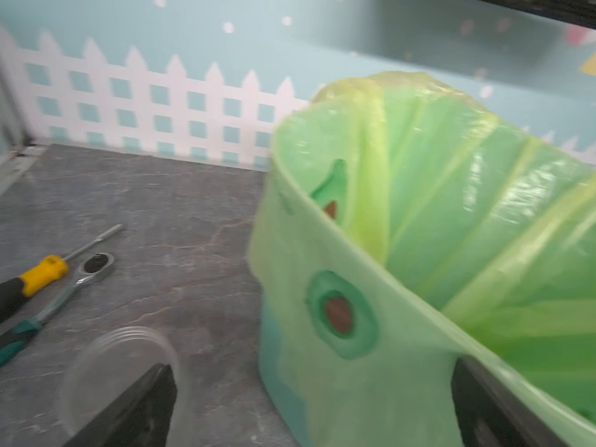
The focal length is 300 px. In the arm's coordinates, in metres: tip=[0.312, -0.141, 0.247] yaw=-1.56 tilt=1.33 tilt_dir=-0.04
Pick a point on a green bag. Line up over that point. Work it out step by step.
Green bag: pixel (440, 242)
Where the gripper would land: below the picture
Error right in the picture ≈ 0.150 m
Error up in the picture ≈ 0.166 m
Picture right, in the arm's axes = (cos(yaw), sin(yaw)) = (cos(-1.56), sin(-1.56)) = (0.011, -1.000)
Picture up, in the arm's axes = (-sin(yaw), cos(yaw)) = (1.000, 0.011)
Move = error right × picture right + error up × picture up = 0.150 × (0.011, -1.000) + 0.166 × (1.000, 0.011) = (0.168, -0.148) m
New position = tip + move = (0.312, -0.141) + (0.168, -0.148) = (0.480, -0.289) m
Distance to move = √(0.168² + (-0.148)²) = 0.224 m
Lined up to begin with (within 0.02 m)? 0.224 ≥ 0.02, so no
